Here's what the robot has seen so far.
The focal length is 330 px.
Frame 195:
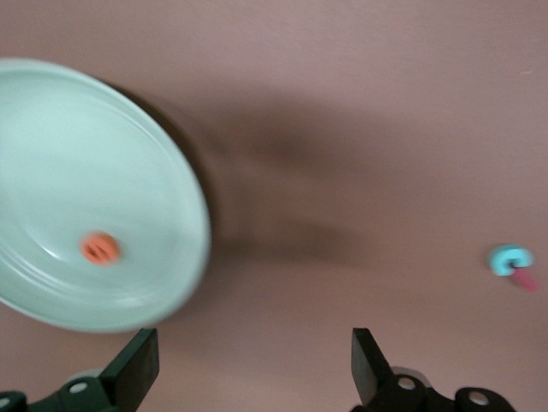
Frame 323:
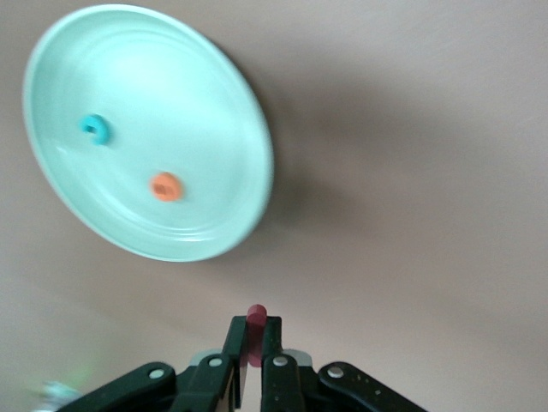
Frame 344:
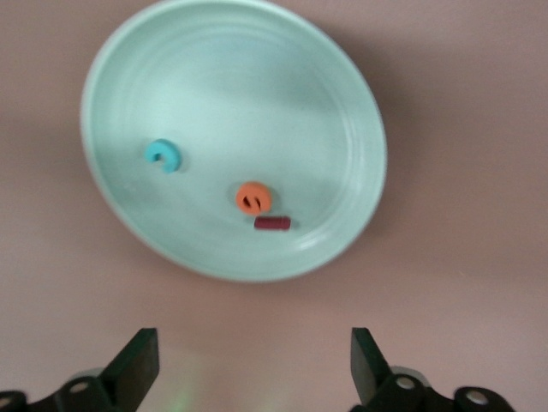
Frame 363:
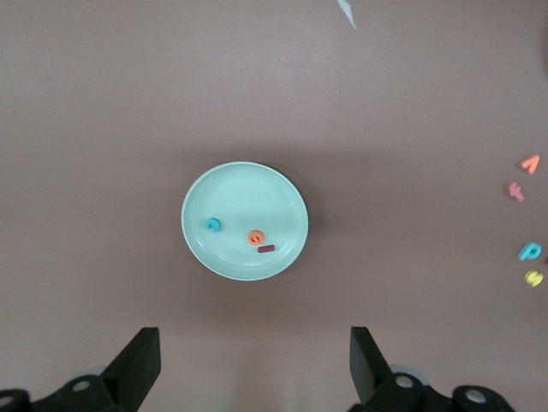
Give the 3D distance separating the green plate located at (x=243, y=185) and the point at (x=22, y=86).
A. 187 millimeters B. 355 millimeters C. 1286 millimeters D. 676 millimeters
B
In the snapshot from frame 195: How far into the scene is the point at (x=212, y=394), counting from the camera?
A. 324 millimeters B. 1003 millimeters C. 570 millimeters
A
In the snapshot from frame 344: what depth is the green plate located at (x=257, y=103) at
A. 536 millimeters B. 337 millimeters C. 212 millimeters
C
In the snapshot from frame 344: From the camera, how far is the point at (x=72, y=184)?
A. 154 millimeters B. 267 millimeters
B
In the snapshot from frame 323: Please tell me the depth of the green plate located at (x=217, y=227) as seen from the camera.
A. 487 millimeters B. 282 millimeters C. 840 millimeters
B
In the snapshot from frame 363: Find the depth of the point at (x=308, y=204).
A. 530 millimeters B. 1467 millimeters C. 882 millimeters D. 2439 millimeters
A
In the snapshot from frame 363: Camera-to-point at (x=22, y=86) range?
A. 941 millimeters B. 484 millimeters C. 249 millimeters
B
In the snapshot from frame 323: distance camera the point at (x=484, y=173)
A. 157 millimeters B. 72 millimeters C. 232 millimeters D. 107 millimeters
C
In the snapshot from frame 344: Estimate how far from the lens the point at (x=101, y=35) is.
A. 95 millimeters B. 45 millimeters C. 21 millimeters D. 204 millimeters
D
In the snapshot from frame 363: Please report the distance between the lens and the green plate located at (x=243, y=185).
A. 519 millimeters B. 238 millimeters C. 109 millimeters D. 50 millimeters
A
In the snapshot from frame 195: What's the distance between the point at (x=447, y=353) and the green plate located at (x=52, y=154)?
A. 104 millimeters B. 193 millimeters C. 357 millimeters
C
